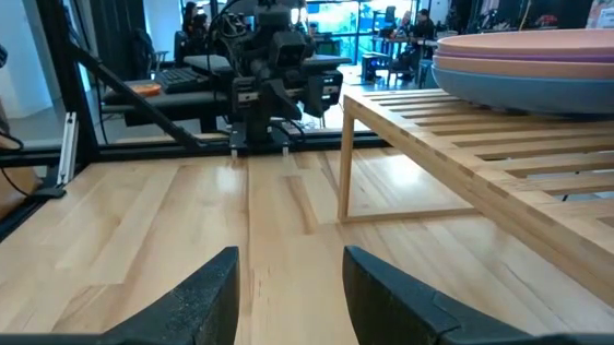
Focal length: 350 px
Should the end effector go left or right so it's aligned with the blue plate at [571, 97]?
right

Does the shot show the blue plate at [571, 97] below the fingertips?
nope

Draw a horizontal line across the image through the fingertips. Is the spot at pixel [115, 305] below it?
yep

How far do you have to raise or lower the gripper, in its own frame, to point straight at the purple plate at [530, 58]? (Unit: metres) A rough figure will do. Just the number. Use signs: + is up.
0.06

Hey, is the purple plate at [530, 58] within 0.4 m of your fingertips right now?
yep

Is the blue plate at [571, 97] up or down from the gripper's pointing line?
up

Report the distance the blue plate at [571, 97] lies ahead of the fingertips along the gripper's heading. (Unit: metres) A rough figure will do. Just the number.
0.16

